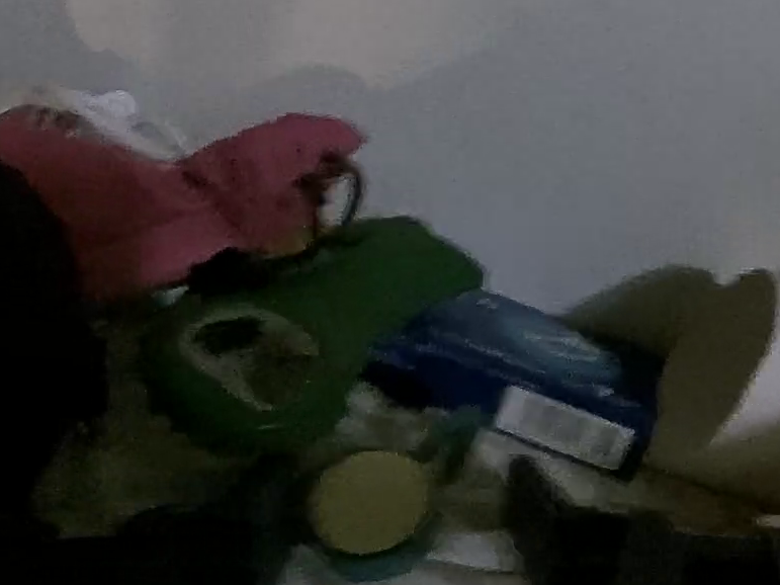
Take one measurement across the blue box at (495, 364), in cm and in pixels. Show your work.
Physical size ≈ 6.7 cm
Opposite edges: (400, 331), (654, 419)
Size in the image = √((654 - 400)² + (419 - 331)²) = 269 px
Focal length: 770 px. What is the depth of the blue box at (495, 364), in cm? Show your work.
Depth = focal length × physical size / size in the image = 770 × 6.7 / 269 = 19.2 cm
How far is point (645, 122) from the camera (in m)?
0.211
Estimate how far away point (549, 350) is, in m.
0.197
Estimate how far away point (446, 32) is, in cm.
22.0
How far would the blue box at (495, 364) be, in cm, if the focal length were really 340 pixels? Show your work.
Depth = focal length × physical size / size in the image = 340 × 6.7 / 269 = 8.5 cm
